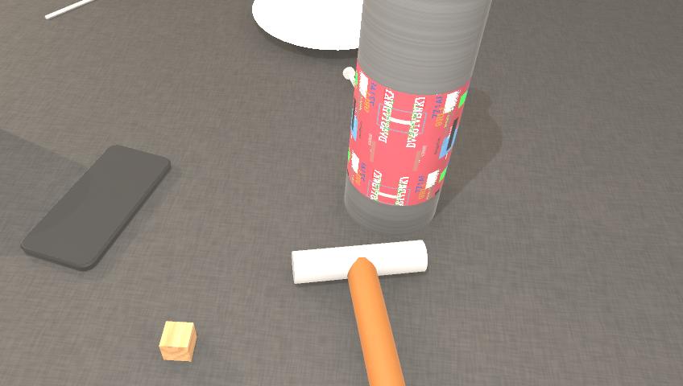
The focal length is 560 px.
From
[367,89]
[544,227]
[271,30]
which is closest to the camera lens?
[367,89]

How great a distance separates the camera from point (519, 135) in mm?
623

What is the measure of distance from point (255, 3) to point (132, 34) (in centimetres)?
16.3

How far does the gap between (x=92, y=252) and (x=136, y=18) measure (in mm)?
403

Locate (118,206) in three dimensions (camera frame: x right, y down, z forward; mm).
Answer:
(-199, 12, 503)

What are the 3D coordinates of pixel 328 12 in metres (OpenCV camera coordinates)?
(-0.018, -0.250, 0.781)

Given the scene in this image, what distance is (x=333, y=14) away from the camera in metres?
0.78

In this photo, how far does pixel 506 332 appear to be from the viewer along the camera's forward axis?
17.59 inches

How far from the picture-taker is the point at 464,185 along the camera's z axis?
0.56m

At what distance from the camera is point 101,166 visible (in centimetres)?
53.7

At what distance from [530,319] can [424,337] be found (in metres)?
0.09

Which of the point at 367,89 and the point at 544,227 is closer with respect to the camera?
the point at 367,89

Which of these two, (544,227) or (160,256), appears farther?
(544,227)

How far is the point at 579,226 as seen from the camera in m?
0.53

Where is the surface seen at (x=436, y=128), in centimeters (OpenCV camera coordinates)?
(7.2, -4.9, 42.5)

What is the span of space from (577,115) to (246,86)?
0.39m

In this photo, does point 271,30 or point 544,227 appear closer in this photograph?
point 544,227

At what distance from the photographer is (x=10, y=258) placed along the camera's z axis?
467 mm

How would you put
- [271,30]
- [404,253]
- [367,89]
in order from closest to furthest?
[367,89], [404,253], [271,30]

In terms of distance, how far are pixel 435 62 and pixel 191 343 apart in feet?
0.86

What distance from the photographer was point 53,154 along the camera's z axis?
556 millimetres

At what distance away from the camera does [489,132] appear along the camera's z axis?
623 millimetres

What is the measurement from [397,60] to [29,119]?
1.376 feet
